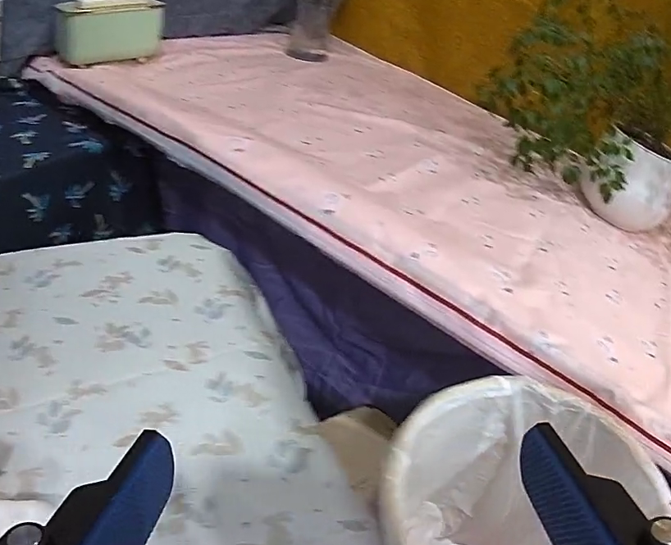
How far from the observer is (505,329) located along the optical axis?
1.416ft

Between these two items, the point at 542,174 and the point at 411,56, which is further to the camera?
the point at 411,56

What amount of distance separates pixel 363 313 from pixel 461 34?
0.69 m

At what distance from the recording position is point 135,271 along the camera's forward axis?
43.8 cm

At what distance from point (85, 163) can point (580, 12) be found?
0.85 metres

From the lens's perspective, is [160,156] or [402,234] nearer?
[402,234]

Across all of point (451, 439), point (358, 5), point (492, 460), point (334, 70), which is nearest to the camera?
point (451, 439)

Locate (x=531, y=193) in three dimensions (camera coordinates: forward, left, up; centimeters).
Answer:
(70.8, -29.2, 11.9)

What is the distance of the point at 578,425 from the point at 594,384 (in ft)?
0.13

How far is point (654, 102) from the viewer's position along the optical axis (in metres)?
0.65

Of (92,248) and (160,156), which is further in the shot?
(160,156)

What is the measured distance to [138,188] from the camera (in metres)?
0.81

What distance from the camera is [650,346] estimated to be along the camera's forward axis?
45.9 centimetres

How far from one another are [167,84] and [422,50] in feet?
2.03

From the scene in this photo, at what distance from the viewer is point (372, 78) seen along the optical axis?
3.418 ft

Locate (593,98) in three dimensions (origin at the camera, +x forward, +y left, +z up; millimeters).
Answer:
(611, -358, 246)

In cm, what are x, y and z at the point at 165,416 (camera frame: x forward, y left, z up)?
(32.3, 11.7, -9.8)

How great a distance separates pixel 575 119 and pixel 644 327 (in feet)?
1.02

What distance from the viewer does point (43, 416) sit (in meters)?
0.29

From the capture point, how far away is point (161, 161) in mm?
814

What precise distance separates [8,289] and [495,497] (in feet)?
1.68

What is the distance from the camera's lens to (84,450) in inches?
11.20

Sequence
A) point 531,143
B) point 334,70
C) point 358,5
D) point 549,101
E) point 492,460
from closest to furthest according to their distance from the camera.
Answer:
point 492,460, point 549,101, point 531,143, point 334,70, point 358,5
